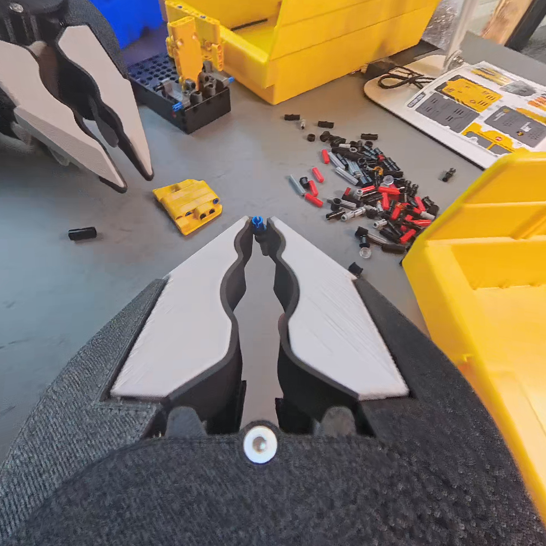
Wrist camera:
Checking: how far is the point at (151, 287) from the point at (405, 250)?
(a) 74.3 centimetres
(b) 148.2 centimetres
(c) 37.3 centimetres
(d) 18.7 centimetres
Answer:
d
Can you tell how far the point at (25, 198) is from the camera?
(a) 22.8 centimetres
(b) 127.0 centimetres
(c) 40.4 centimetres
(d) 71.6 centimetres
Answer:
a
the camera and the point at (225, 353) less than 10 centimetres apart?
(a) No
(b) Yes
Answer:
b
